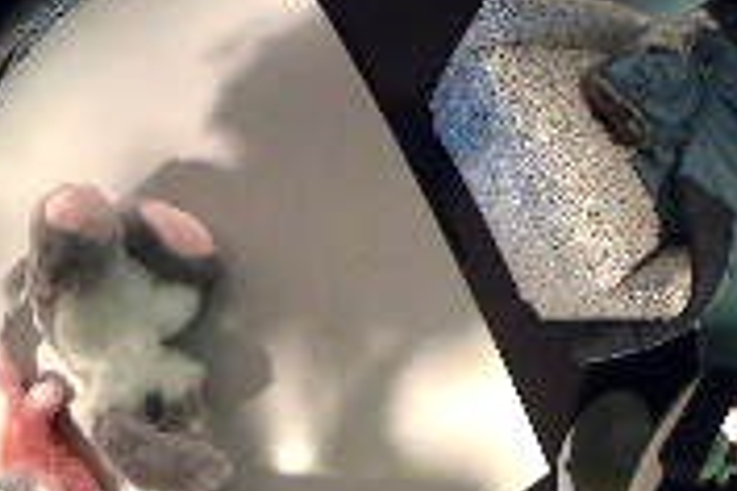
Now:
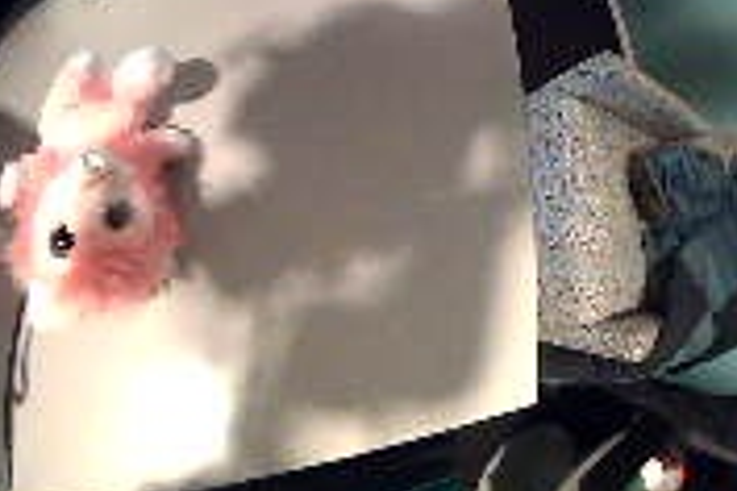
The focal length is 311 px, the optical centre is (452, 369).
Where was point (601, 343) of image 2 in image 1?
[635, 304]
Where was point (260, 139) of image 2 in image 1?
[104, 350]
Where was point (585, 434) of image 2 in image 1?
[653, 396]
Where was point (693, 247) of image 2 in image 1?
[692, 153]
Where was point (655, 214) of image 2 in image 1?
[637, 134]
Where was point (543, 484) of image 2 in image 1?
[626, 454]
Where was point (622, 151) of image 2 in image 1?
[570, 82]
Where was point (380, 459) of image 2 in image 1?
out of view
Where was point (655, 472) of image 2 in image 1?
[736, 420]
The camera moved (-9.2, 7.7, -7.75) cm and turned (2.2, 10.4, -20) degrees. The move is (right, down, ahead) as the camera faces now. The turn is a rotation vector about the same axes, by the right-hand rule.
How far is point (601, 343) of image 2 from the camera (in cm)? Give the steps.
Same point in image 1: (635, 304)
Lens distortion: too large to triangulate
Estimated depth ≈ 78.3 cm
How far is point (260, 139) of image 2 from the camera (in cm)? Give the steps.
Same point in image 1: (104, 350)
Lens distortion: too large to triangulate
Estimated depth ≈ 16.8 cm
